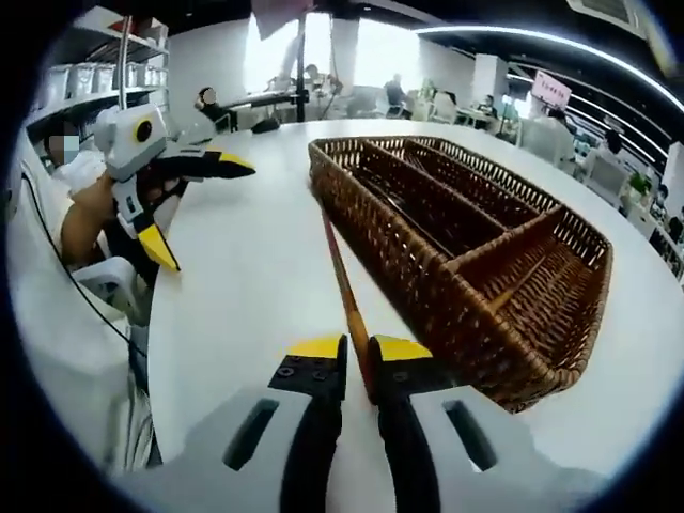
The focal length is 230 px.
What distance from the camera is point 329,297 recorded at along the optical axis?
15.4 cm

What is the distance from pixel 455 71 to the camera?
3.762m

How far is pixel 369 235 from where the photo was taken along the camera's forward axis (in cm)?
17.5

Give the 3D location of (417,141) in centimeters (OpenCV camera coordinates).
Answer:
(10.9, -16.7, 35.3)

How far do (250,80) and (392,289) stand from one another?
411.7cm

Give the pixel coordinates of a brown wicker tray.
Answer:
(470, 246)

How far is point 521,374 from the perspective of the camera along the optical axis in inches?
2.62

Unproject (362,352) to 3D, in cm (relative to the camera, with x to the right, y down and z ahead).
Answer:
(0.5, 6.4, 11.7)

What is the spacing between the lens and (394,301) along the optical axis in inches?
6.03

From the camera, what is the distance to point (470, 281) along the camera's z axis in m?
0.139

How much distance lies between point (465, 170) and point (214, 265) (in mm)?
300

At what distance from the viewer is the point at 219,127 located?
262.5 centimetres

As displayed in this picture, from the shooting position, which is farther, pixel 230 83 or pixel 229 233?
pixel 230 83

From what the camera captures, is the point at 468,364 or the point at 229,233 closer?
the point at 468,364

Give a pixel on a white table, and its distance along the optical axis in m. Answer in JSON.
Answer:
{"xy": [246, 278], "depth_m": 0.162}

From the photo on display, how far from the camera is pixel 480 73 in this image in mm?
3552

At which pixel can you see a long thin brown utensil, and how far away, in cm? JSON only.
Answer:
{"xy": [340, 280], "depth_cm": 16.7}

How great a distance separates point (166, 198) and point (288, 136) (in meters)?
0.709

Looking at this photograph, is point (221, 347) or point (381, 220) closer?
point (221, 347)

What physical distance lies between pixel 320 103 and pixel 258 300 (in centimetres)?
260.3
